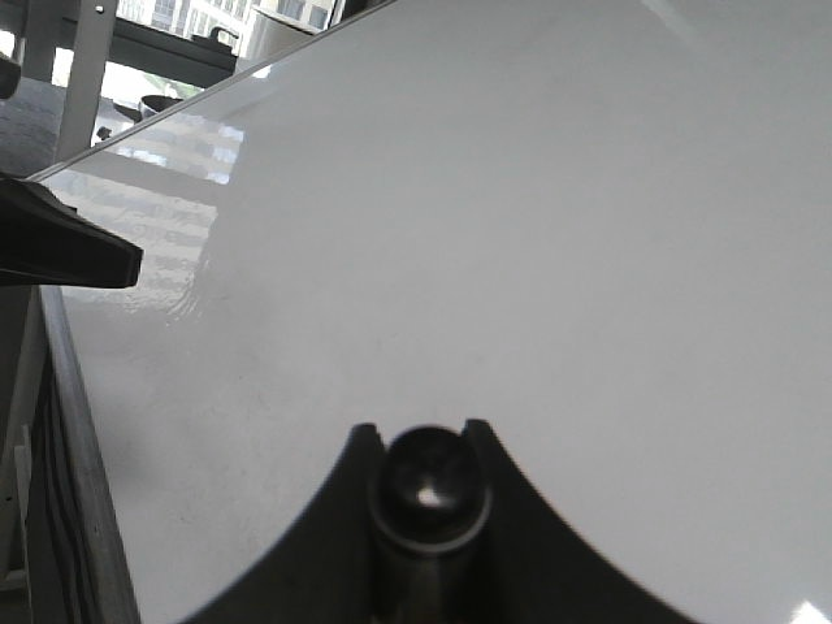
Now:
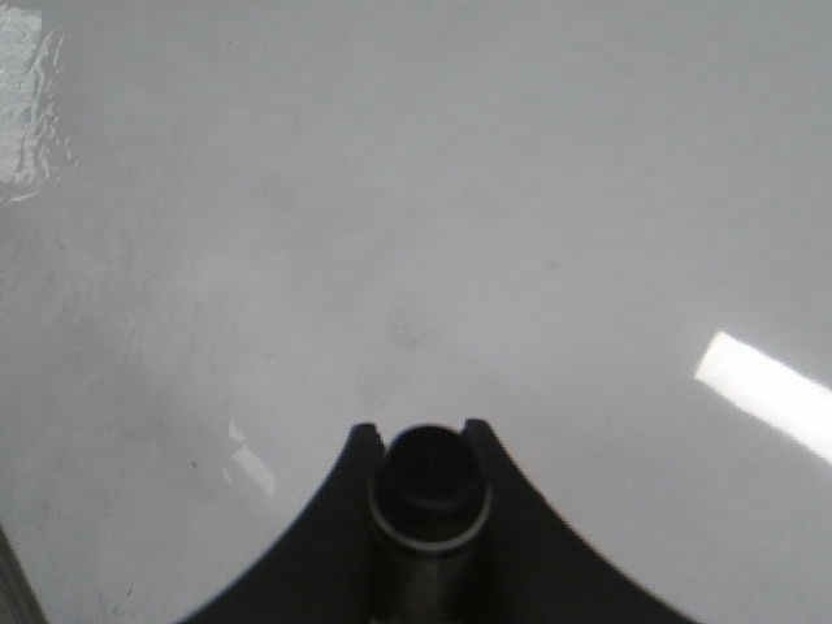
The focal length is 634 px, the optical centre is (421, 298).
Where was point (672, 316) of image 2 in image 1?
out of view
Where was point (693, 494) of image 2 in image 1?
out of view
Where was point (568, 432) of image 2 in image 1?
out of view
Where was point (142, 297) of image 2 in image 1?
hidden
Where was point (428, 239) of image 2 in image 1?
hidden
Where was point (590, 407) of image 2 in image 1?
out of view
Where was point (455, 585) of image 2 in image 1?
on the gripper
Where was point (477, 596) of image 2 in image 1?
on the gripper
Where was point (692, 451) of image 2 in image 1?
out of view
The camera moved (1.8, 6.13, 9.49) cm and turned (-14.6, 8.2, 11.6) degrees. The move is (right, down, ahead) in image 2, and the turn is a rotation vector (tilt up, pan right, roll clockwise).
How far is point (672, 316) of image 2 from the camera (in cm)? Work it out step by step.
Same point in image 1: out of view, so can't triangulate
Estimated depth ≈ 20.8 cm
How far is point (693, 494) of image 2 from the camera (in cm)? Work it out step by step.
Same point in image 1: out of view, so can't triangulate
Estimated depth ≈ 18.5 cm
